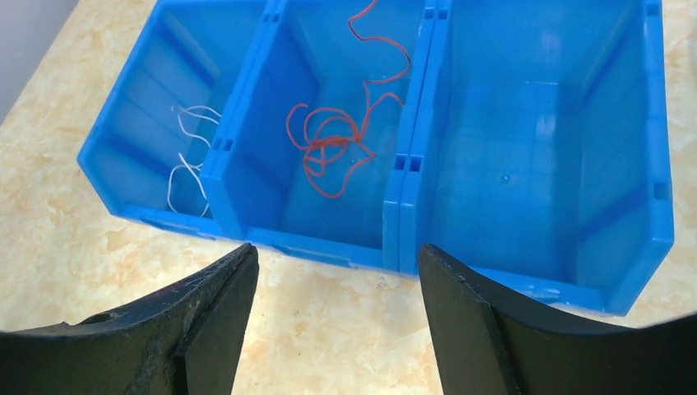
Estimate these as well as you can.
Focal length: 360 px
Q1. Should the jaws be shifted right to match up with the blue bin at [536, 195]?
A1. Yes.

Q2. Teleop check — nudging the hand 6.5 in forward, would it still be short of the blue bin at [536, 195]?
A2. No.

